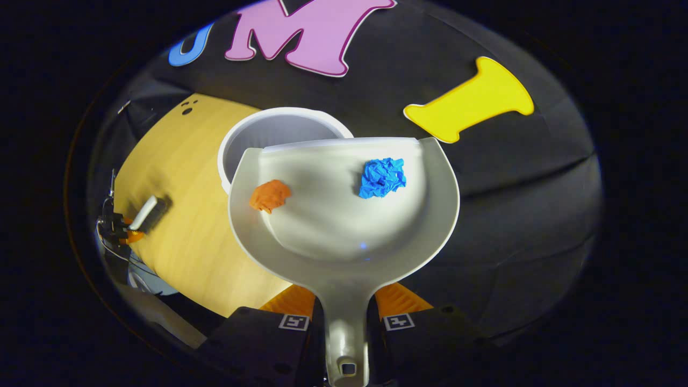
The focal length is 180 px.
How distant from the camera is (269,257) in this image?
126mm

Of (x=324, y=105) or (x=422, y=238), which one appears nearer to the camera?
(x=422, y=238)

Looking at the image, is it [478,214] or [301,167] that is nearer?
[301,167]

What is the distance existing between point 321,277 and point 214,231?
0.41 meters

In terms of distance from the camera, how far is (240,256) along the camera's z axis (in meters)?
0.37

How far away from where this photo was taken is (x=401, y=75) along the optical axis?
0.776 feet

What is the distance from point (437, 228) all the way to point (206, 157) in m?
0.60

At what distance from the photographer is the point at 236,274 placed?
0.35 metres

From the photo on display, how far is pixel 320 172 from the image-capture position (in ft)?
0.57

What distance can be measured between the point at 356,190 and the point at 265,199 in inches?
3.65

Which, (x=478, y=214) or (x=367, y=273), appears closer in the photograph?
(x=367, y=273)

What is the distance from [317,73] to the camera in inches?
10.83

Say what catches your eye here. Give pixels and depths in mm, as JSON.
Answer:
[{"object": "bin", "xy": [244, 145], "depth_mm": 272}]

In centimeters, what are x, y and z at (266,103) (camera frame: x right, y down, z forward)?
(-24.6, -33.4, 42.0)

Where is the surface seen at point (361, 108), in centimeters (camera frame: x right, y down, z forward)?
(3.9, -24.1, 35.7)

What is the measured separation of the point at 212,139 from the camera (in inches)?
16.24

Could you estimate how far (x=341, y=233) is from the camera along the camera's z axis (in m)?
0.16

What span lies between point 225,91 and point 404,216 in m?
0.69
